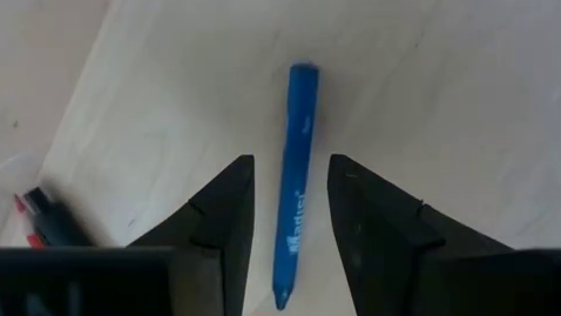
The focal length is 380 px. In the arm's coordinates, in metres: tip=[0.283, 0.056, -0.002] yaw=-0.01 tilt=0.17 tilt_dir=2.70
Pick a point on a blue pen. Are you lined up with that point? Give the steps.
Blue pen: pixel (295, 180)
Where the gripper would land: (291, 174)
Error right in the picture ≈ 0.001 m
Error up in the picture ≈ -0.002 m
Picture right, in the arm's axes = (cos(yaw), sin(yaw)) = (cos(-0.01), sin(-0.01)) = (1.000, -0.010)
Picture up, in the arm's axes = (-sin(yaw), cos(yaw)) = (0.010, 1.000)
Move = error right * picture right + error up * picture up = 0.001 * (1.000, -0.010) + (-0.002) * (0.010, 1.000) = (0.001, -0.002) m
New position = tip + move = (0.283, 0.056) + (0.001, -0.002) = (0.284, 0.054) m
Distance to move = sqrt(0.001^2 + (-0.002)^2) = 0.002 m
Lined up (within 0.02 m)? 0.002 < 0.02, so yes
